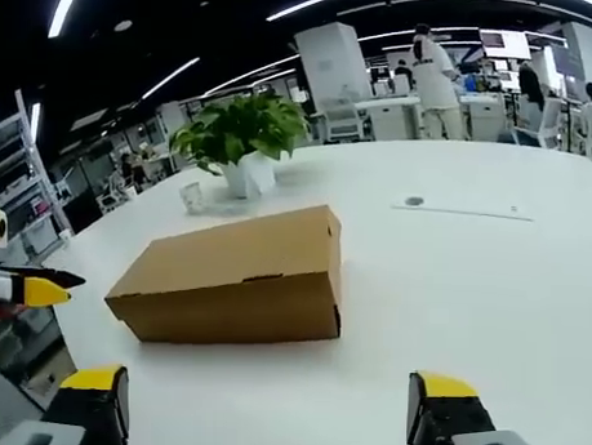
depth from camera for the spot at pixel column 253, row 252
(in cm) 29.3 cm.
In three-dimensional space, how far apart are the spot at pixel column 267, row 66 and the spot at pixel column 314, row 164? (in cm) 546.2 cm.
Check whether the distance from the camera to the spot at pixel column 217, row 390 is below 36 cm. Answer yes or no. Yes.
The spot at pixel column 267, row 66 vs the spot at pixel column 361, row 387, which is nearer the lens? The spot at pixel column 361, row 387.
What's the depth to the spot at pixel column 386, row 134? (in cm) 299.9 cm.
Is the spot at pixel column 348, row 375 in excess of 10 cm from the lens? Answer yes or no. Yes.
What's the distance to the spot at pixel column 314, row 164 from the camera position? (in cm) 95.8 cm.
